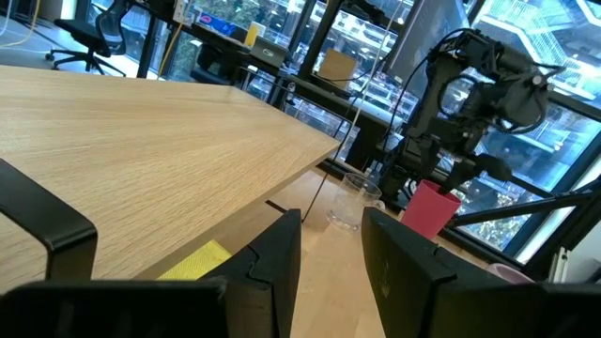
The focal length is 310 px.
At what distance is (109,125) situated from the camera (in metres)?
0.197

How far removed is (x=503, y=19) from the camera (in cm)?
250.3

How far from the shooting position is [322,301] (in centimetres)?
35.0

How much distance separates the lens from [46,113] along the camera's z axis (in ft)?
0.586

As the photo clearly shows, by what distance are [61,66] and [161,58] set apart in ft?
3.792

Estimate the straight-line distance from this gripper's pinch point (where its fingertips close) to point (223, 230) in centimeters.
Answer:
7.6

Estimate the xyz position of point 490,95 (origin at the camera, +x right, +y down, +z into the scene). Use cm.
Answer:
(30.3, -12.4, 48.7)

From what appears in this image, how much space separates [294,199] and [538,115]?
1.326 ft

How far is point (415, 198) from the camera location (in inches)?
21.52

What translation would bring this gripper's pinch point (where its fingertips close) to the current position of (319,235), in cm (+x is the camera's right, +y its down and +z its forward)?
(1.6, 8.1, 37.3)

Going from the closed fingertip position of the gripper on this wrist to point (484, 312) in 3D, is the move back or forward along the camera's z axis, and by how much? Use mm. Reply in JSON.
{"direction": "back", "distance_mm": 64}

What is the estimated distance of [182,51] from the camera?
117.82 inches

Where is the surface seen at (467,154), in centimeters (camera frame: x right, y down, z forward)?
(27.7, -3.0, 51.1)

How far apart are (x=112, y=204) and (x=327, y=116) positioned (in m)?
1.055

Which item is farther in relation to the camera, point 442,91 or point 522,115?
point 442,91

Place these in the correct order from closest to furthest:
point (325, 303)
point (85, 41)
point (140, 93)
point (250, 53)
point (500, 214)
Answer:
point (140, 93)
point (325, 303)
point (500, 214)
point (250, 53)
point (85, 41)

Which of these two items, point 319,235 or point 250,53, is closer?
point 319,235

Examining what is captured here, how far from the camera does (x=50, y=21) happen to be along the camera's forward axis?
126.23 inches

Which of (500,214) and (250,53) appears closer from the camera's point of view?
(500,214)

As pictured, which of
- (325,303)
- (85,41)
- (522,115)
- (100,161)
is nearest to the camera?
(100,161)

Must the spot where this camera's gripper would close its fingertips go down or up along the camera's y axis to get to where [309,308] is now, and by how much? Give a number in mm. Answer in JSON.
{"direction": "down", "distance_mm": 131}

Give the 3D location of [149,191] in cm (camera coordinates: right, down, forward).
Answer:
(-7.7, 1.0, 15.3)

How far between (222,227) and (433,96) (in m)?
0.676

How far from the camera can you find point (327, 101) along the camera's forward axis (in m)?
1.120

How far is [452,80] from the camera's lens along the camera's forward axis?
2.303ft

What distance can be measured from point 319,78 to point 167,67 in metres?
2.473

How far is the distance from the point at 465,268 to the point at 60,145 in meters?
0.188
